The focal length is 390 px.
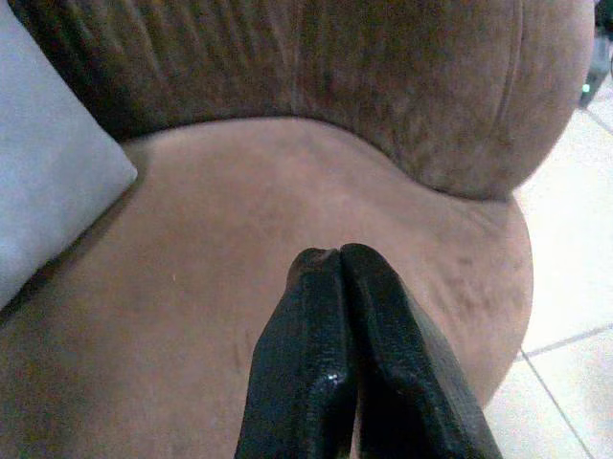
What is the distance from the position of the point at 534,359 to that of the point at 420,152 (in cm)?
52.2

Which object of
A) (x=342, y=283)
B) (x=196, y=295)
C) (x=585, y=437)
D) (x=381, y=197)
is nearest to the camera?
(x=342, y=283)

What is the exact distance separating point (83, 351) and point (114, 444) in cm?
9.0

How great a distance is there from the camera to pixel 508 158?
15.86 inches

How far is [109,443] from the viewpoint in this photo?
1.070 feet

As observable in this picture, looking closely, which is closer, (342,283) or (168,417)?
(342,283)

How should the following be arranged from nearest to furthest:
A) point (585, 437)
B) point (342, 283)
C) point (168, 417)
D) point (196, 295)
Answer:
point (342, 283)
point (168, 417)
point (196, 295)
point (585, 437)

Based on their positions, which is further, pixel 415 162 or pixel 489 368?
pixel 415 162

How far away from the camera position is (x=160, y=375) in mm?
349

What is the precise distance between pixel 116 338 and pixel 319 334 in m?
0.369

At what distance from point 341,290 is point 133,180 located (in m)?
0.490

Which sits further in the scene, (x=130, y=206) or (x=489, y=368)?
(x=130, y=206)

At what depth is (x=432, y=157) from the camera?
1.446 ft

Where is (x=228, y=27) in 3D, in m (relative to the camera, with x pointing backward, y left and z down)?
(-0.489, 0.097, -0.250)

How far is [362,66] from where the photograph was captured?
459mm

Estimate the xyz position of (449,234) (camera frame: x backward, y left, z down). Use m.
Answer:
(-0.435, -0.161, 0.010)

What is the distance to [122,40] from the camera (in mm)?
486

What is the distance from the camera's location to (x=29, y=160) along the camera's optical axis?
370mm

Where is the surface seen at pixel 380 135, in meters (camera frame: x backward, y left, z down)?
(-0.502, -0.097, -0.117)

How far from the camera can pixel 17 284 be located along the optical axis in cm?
38.3

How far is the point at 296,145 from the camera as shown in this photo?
1.740 feet

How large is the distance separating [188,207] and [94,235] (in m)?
0.112

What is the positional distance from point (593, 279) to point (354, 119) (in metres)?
0.642
